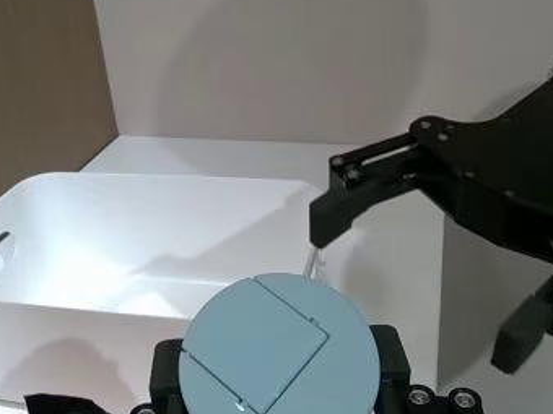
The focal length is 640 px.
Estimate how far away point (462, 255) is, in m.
0.927
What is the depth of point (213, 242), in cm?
62.5
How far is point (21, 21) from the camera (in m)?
0.757
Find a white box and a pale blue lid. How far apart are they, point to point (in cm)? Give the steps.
White box: pixel (65, 328), depth ≈ 44.5 cm
Pale blue lid: pixel (278, 359), depth ≈ 16.4 cm
Offset across the image ≈ 15.3 cm
Depth offset = 44.5 - 16.4 = 28.1 cm
Distance = √(offset across the image² + depth offset²) = √(15.3² + 28.1²) = 32.0 cm
